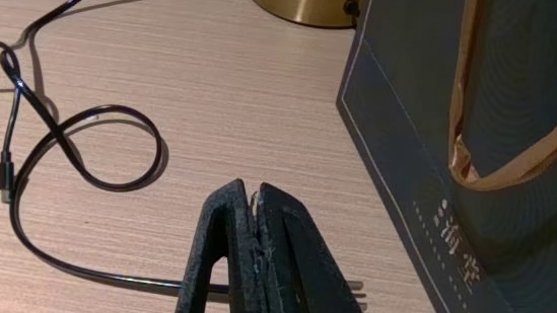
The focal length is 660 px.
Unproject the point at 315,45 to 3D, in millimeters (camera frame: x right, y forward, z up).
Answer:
(25, 528, 85)

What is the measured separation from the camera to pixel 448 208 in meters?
0.349

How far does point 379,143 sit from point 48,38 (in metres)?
0.261

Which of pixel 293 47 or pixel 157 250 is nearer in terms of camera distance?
pixel 157 250

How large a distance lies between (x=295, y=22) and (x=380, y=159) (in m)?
0.184

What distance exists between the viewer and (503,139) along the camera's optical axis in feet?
0.943

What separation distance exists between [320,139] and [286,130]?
2.3 centimetres

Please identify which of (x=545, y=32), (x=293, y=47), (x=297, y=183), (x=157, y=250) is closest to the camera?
(x=545, y=32)

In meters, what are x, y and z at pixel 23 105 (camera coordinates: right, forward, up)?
(-0.172, 0.429, 0.035)

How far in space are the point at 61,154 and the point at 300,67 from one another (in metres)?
0.194

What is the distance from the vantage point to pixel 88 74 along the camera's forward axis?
465 millimetres

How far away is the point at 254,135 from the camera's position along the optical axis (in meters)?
0.441

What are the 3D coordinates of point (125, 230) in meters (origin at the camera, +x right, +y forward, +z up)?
(-0.089, 0.365, -0.042)

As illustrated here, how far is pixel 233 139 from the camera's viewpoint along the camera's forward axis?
43.5 cm

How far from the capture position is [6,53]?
46.2 cm

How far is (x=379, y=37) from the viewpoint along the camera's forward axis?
40.5 cm

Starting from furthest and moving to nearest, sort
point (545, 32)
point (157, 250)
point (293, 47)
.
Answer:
point (293, 47) → point (157, 250) → point (545, 32)

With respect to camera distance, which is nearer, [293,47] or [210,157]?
[210,157]

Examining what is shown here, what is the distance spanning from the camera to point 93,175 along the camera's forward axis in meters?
0.393

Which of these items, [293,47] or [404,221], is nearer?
[404,221]

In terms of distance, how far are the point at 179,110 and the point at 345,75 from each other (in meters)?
0.115

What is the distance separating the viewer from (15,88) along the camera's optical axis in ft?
1.433

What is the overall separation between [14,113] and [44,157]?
46 mm
